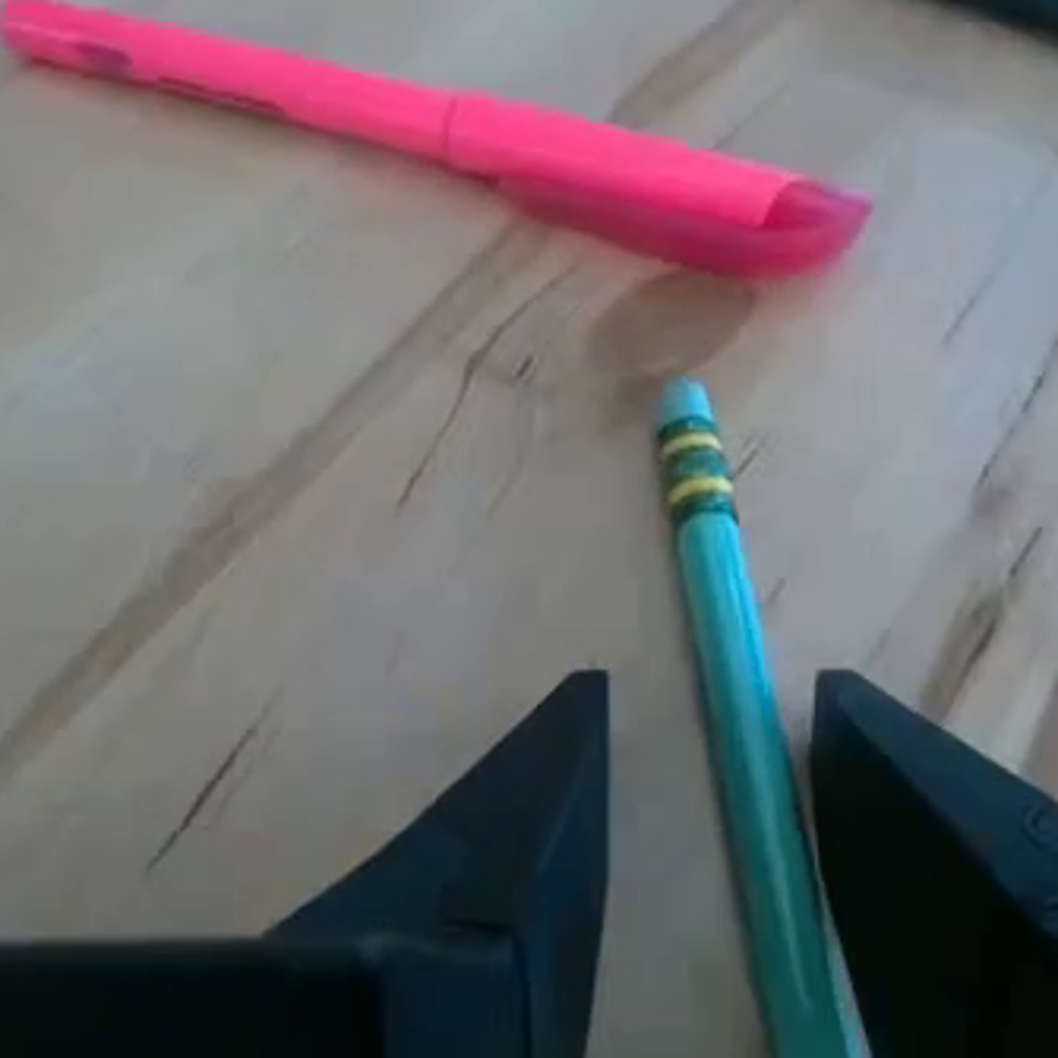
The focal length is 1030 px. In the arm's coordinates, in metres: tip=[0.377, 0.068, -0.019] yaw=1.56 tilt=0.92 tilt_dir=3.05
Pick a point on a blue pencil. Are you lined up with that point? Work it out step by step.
Blue pencil: pixel (746, 734)
Going straight down, the gripper lands at: (705, 718)
Gap right in the picture ≈ 0.003 m
Gap up in the picture ≈ -0.004 m
Picture right, in the arm's axes = (cos(yaw), sin(yaw)) = (cos(1.56), sin(1.56)) = (0.011, 1.000)
Picture up, in the arm's axes = (-sin(yaw), cos(yaw)) = (-1.000, 0.011)
Move = gap right · picture right + gap up · picture up = 0.003 · (0.011, 1.000) + (-0.004) · (-1.000, 0.011) = (0.004, 0.003) m
Target = tip + move = (0.377, 0.068) + (0.004, 0.003) = (0.381, 0.071) m
Length of the move = √(0.004² + 0.003²) = 0.005 m
Lined up (within 0.02 m)? 0.005 < 0.02, so yes
